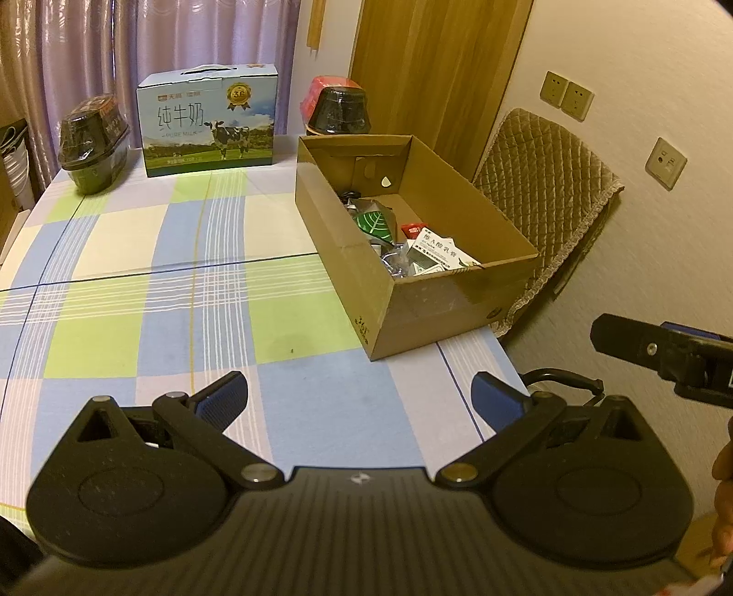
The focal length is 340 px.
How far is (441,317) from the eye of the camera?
38.0 cm

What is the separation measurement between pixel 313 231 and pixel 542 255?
0.599 metres

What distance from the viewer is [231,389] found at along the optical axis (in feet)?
0.391

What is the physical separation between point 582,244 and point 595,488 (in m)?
0.862

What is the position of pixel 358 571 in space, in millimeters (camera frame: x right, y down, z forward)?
(0, 41, 37)

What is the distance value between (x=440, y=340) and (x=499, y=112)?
34.41 inches

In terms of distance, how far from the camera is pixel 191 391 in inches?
12.86

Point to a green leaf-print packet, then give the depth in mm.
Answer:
(373, 224), 467 mm

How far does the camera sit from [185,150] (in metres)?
0.575

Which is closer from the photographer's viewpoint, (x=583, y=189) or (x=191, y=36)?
(x=583, y=189)

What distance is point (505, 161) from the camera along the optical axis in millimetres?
868

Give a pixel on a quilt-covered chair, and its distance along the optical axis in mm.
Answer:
(545,202), 763 mm

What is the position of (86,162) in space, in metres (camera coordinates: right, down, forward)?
(-0.514, -0.242, 0.453)

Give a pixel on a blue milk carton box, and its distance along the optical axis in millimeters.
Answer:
(208,124), 554 millimeters

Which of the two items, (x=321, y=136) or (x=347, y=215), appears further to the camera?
(x=321, y=136)

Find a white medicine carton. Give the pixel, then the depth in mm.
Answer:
(438,249), 430 mm

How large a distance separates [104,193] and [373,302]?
601mm

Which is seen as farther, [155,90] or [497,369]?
[155,90]

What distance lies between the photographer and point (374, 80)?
0.749 metres

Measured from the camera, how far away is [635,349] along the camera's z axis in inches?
5.15

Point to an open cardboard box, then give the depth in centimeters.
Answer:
(439, 302), 35.3 centimeters

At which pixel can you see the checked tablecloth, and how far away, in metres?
(151, 298), 0.401 metres

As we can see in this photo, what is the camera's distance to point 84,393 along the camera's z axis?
28.6 cm
